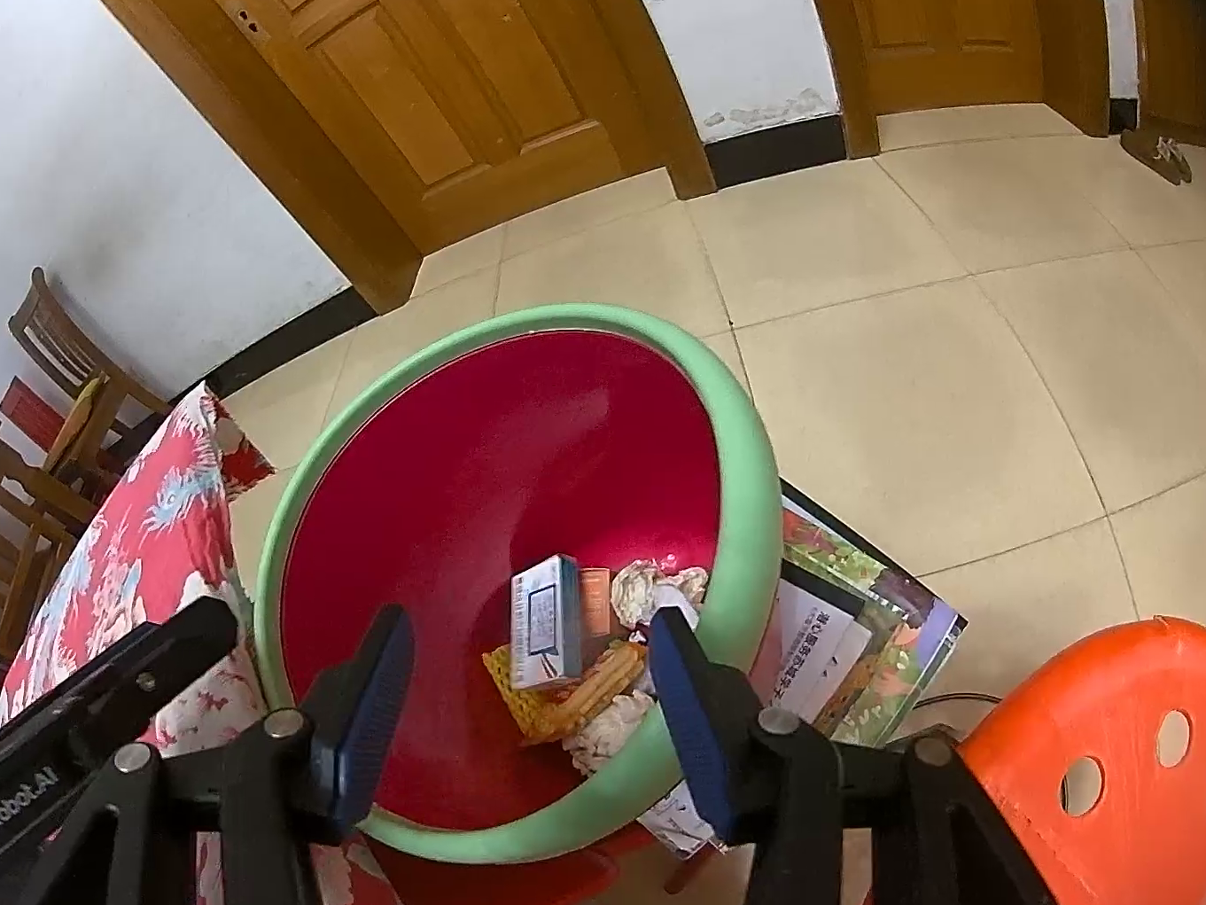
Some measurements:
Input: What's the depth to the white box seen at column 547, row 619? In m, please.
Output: around 0.372 m
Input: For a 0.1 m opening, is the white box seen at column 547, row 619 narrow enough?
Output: yes
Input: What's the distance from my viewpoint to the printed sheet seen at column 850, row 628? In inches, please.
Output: around 13.1 in
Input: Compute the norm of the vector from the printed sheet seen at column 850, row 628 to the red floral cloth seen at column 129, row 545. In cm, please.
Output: around 53.5 cm
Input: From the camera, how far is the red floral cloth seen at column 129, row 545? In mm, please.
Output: around 328 mm
